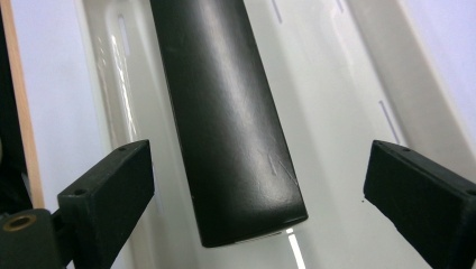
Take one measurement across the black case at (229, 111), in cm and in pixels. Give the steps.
Real size ≈ 4.6 cm
Opposite edges: (177, 125), (272, 101)
Size in the image = √((272 − 177)² + (125 − 101)²) = 98 px
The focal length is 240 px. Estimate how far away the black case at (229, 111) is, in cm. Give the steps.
Distance from the camera = focal length × real size ÷ size in the image = 240 × 4.6 ÷ 98 = 11.3 cm
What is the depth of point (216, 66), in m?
0.117
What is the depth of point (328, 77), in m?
0.187
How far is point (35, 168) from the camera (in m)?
0.161
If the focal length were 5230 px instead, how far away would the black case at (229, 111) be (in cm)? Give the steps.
Distance from the camera = focal length × real size ÷ size in the image = 5230 × 4.6 ÷ 98 = 245.5 cm
